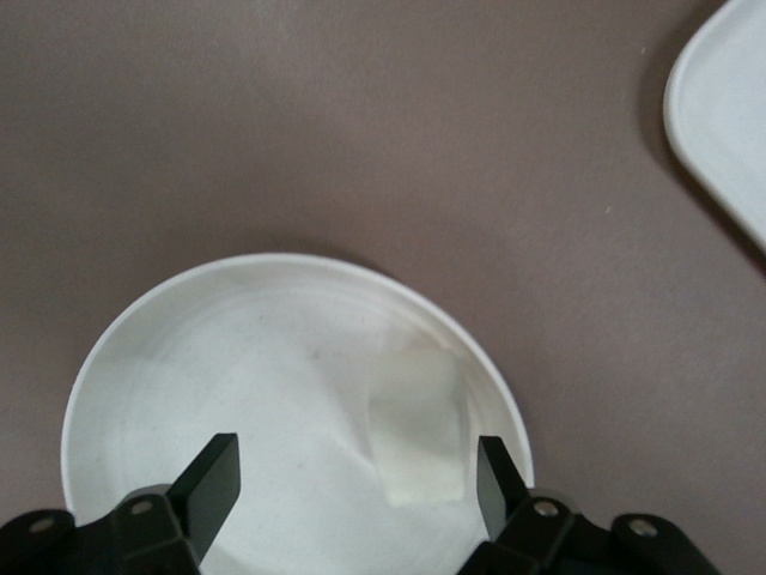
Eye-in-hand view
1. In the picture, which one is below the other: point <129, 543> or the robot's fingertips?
point <129, 543>
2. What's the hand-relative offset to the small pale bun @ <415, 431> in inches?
right 0.9 / up 0.0 / forward 1.2
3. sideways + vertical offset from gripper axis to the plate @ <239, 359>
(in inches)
left 2.1 / up 1.2
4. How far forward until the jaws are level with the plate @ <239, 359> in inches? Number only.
1.6
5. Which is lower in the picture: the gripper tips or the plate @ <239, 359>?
the gripper tips
